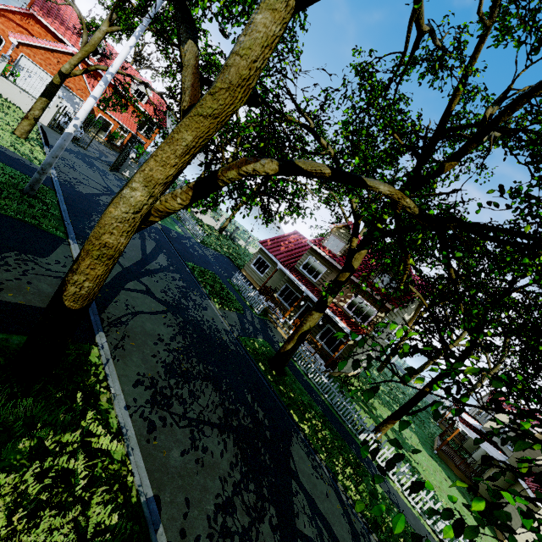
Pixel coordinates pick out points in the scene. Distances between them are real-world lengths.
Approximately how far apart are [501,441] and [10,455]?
7.32 m

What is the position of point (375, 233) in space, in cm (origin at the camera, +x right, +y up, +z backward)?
(304, 109, -787)

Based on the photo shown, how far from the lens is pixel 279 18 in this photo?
380 centimetres

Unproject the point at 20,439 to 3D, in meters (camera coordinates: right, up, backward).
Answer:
(-4.00, -2.70, -4.33)

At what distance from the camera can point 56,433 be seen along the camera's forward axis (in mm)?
4773

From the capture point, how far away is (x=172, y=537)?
4.78m

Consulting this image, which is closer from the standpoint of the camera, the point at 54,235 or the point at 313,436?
the point at 54,235

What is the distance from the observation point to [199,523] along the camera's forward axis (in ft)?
17.2

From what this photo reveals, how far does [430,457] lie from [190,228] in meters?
26.7

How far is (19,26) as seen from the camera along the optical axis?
26.1m

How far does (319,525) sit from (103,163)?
28.8 meters

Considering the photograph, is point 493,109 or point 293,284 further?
point 293,284

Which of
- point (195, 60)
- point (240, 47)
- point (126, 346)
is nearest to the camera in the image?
point (240, 47)

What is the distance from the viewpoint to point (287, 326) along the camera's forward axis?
19.9 metres

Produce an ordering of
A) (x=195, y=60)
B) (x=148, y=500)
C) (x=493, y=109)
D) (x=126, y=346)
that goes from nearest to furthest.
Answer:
1. (x=195, y=60)
2. (x=148, y=500)
3. (x=126, y=346)
4. (x=493, y=109)

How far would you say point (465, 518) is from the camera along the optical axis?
1442cm

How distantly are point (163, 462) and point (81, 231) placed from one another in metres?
9.91

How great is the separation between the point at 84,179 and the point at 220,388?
1599 cm

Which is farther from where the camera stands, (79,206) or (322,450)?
(79,206)

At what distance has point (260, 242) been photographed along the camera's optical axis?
26.0 m

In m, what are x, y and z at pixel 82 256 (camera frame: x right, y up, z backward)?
(-3.03, 0.24, -4.36)

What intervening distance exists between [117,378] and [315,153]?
11373 millimetres

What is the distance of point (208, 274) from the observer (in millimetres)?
18391
